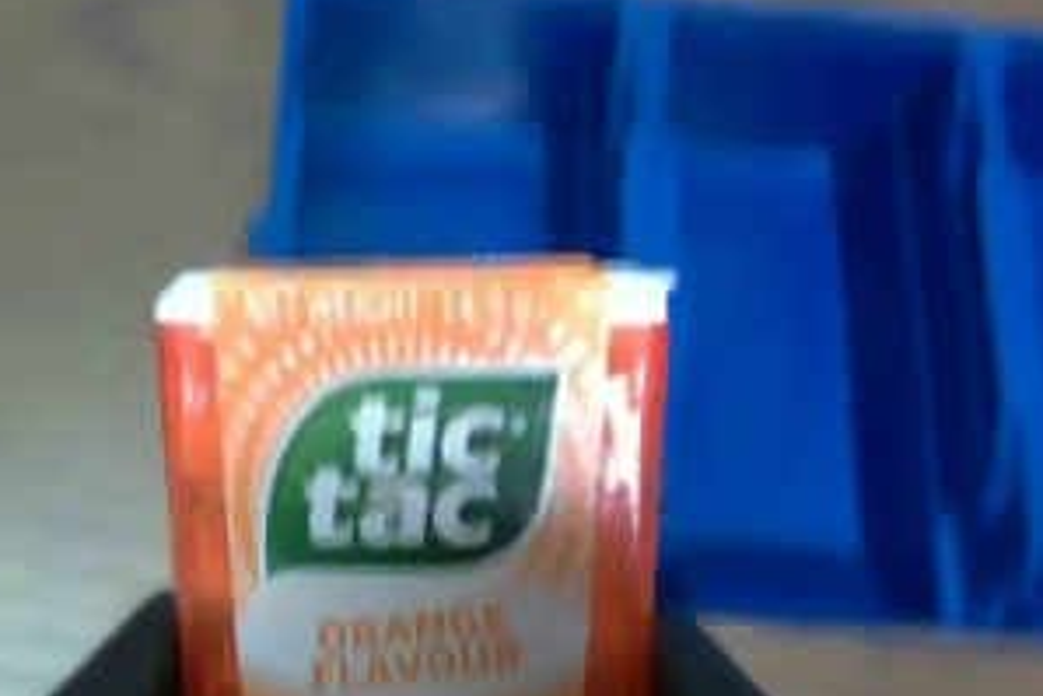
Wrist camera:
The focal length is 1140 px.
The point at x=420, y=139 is 0 mm above the table.
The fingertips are 247 mm off the table.
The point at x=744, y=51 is 61 mm above the table.
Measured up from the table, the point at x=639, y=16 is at 79 mm.
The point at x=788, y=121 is 23 mm above the table.
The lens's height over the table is 349 mm.
